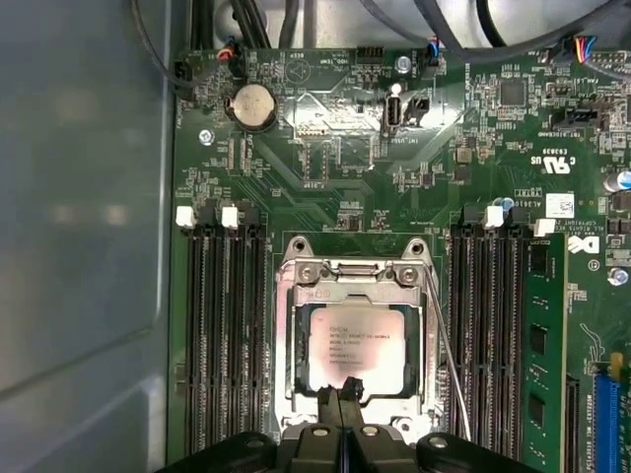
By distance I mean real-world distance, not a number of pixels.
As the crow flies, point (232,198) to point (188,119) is 45 mm.
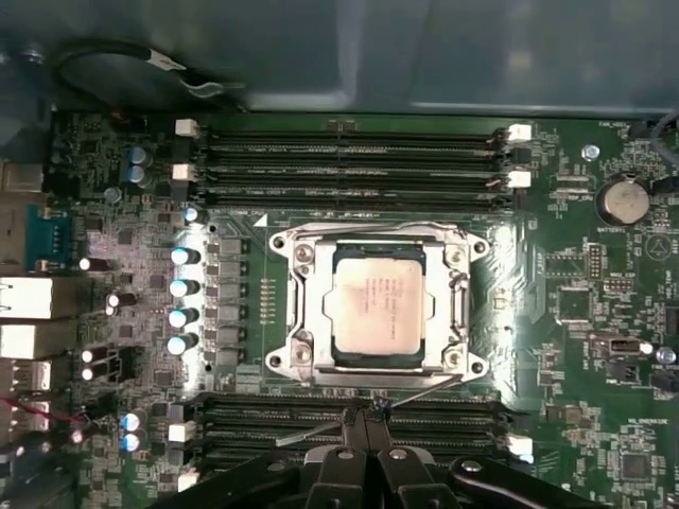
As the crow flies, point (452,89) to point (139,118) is 149 mm.
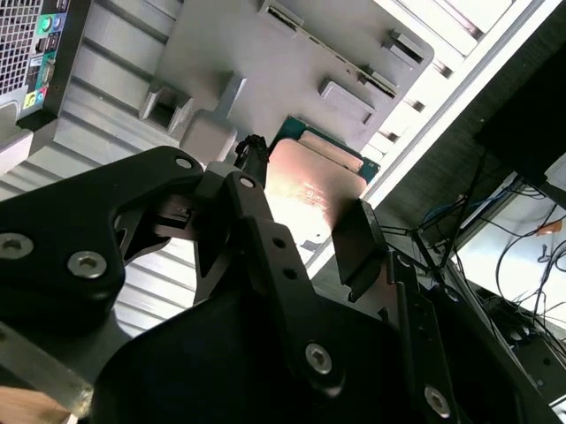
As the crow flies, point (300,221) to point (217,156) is 92 mm.
